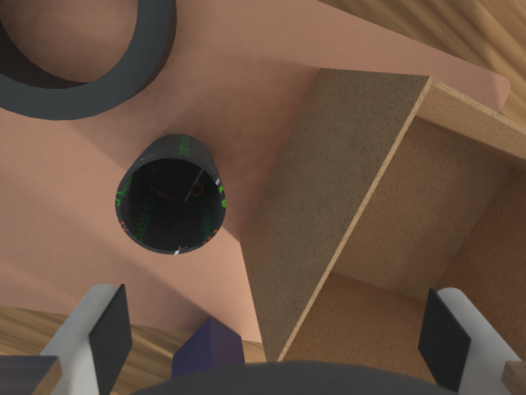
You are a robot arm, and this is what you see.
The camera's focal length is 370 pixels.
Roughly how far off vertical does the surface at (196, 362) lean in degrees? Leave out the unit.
0

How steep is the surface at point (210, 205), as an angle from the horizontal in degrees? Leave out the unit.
87

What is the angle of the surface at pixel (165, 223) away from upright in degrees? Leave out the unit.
3

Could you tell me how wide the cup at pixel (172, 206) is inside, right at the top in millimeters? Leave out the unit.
47

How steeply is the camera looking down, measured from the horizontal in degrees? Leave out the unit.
68

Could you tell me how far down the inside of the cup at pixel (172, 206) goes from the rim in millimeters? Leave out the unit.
61

